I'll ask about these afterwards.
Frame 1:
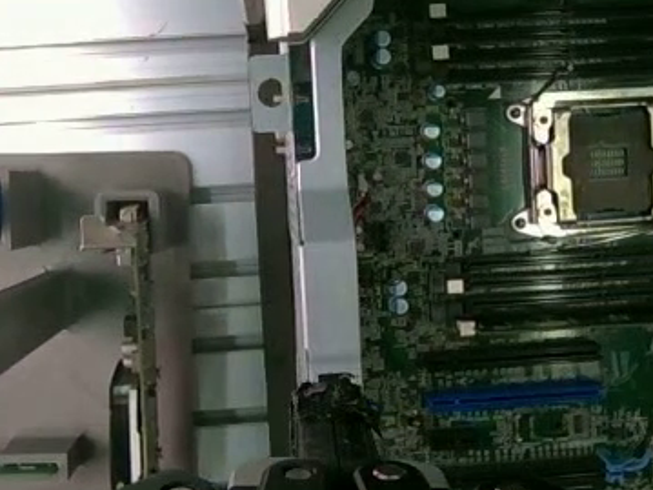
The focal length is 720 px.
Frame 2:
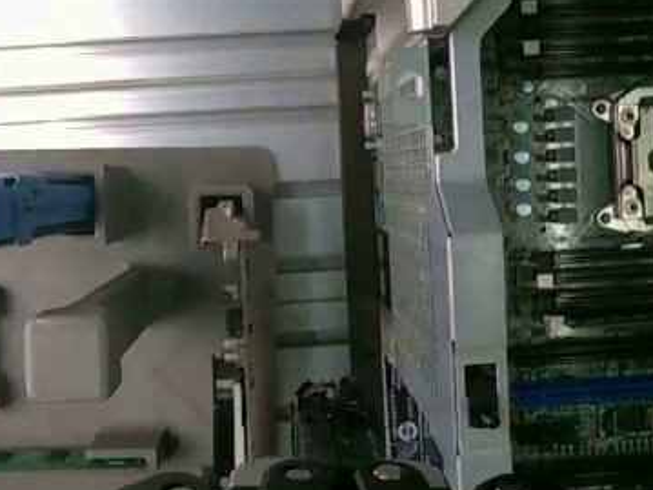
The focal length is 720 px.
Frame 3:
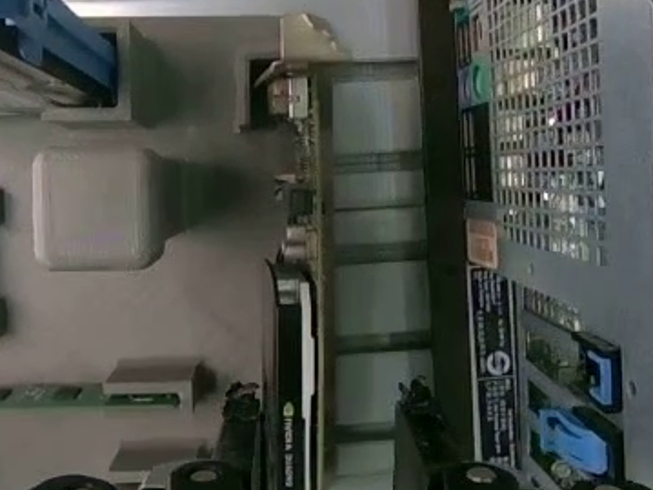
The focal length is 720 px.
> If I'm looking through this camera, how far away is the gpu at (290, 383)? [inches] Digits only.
9.3
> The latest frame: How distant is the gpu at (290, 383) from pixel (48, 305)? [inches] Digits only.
5.0
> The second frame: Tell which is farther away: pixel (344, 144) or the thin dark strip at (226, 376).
pixel (344, 144)
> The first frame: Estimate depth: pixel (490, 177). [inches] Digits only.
14.4
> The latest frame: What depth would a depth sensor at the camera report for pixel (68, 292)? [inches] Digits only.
12.0
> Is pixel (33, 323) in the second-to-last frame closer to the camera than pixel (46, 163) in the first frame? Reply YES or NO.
YES
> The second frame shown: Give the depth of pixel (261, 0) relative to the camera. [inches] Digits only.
14.5
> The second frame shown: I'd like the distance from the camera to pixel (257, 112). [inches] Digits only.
14.7
